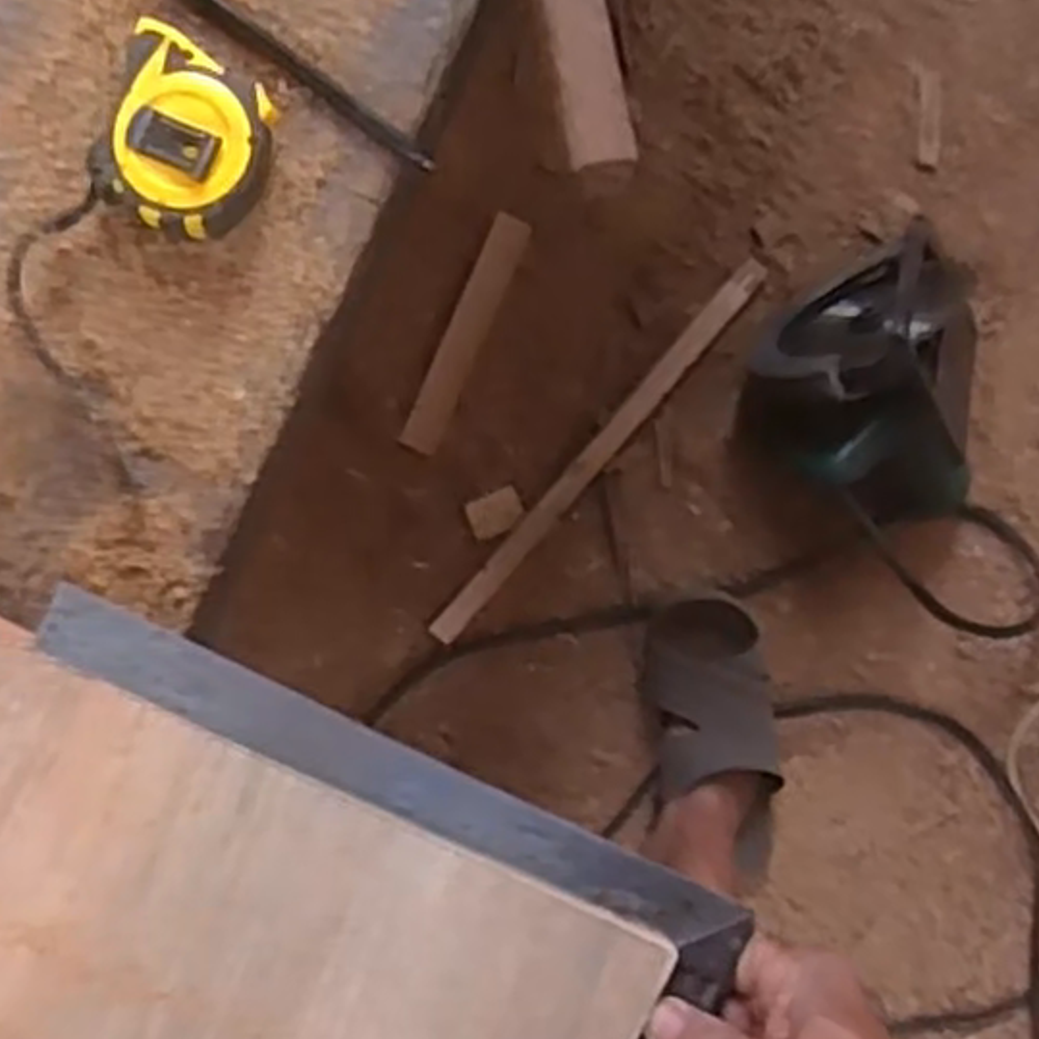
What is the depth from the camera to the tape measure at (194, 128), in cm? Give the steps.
Edge pixels: (207, 50), (148, 229)
Actual span across the view ~ 7.6 cm
Span in pixels = sqrt((207 - 148)**2 + (229 - 50)**2) = 188 px
Focal length ~ 1310 px
Distance = focal length * actual span / span in pixels = 1310 * 7.6 / 188 = 53.0 cm
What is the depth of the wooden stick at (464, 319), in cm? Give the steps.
Edge pixels: (517, 218), (414, 452)
Actual span across the view ~ 23.0 cm
Span in pixels = sqrt((517 - 414)**2 + (452 - 218)**2) = 256 px
Distance = focal length * actual span / span in pixels = 1310 * 23.0 / 256 = 117.7 cm
